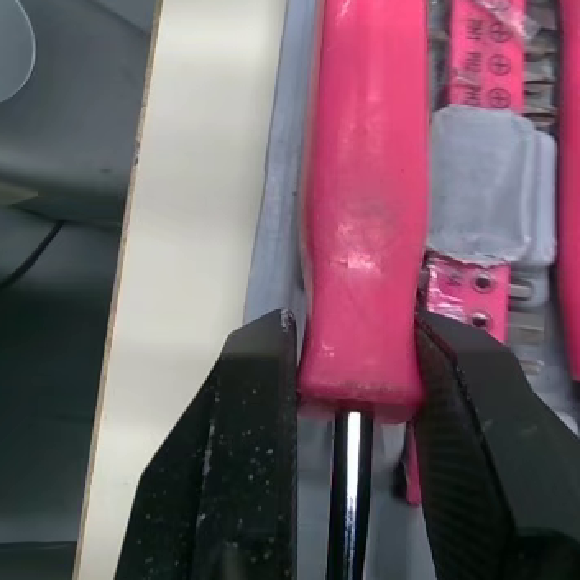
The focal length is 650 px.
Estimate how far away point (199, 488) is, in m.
0.063
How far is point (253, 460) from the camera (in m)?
0.063
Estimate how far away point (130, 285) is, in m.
0.139
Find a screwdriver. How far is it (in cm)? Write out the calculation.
Location: (363, 176)
Edges: (307, 304), (414, 306)
Apparent span = √((414 - 307)² + (306 - 304)²) = 107 px
Physical span ≈ 1.5 cm
Depth = focal length · physical span / apparent span = 650 · 1.5 / 107 = 9.1 cm
